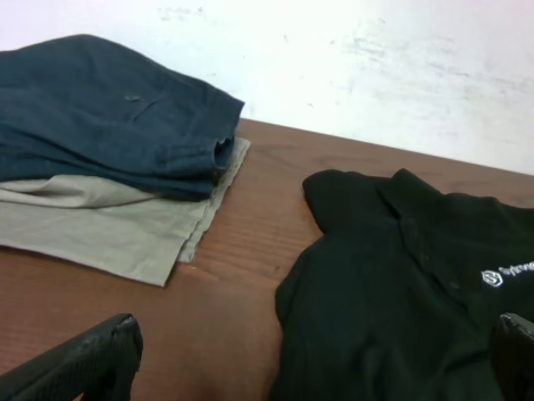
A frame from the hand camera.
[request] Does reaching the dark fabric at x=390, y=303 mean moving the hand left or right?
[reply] Confirmed: right.
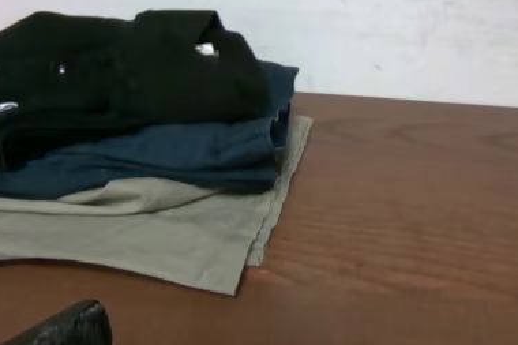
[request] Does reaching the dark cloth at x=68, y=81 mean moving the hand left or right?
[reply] Confirmed: left.
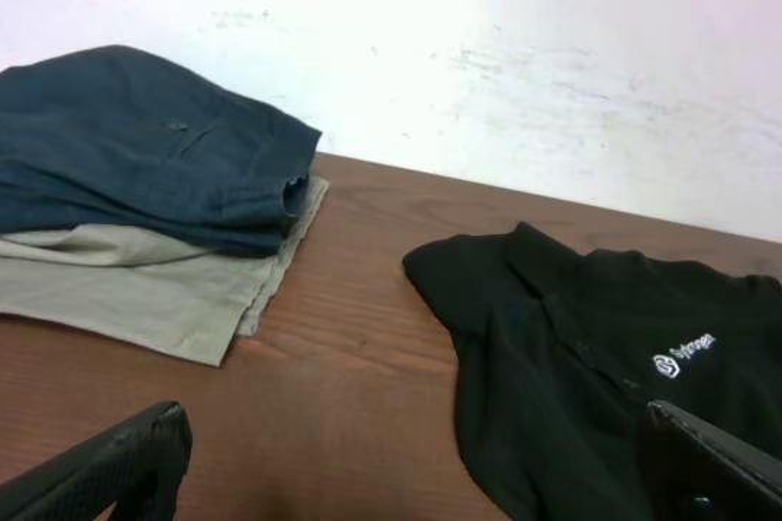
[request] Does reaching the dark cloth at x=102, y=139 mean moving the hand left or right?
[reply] Confirmed: left.
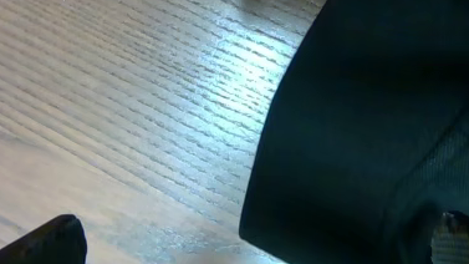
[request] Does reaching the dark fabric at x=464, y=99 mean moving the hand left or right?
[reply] Confirmed: right.
